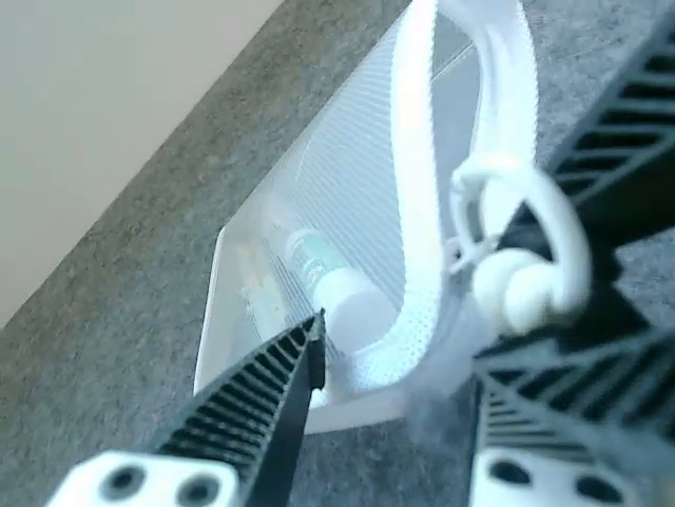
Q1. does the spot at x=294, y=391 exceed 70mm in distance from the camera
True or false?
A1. true

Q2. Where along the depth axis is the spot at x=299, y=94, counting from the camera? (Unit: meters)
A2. Close to 0.383m.

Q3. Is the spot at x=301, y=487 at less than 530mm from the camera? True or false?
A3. true

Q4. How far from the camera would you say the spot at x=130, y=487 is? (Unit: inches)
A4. The spot at x=130, y=487 sits about 2.9in away.

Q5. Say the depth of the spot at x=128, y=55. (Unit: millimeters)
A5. Maybe 391mm.

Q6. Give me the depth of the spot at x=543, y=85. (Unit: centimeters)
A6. I'd say 26.2cm.

